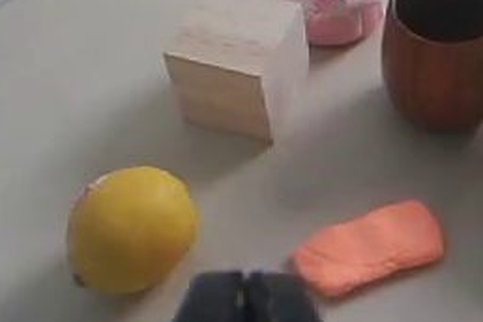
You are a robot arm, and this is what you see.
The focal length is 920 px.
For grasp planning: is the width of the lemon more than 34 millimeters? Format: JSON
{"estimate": true}
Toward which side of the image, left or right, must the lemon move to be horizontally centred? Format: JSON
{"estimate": "right"}
